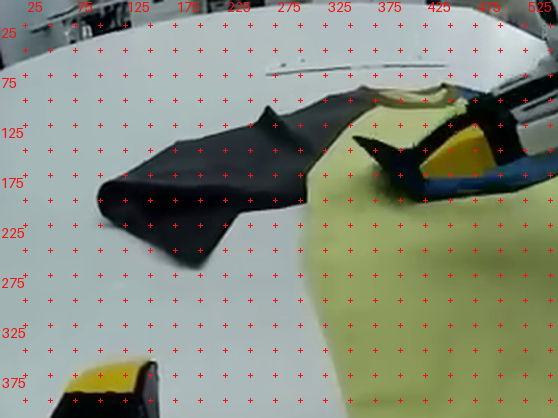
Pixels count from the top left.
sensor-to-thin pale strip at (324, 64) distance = 21 inches
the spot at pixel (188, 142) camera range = 15 inches
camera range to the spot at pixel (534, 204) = 10 inches
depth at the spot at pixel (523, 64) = 22 inches
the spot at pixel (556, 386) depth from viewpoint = 6 inches
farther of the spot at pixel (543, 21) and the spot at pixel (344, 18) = the spot at pixel (344, 18)
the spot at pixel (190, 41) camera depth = 28 inches
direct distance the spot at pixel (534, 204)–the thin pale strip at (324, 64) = 15 inches
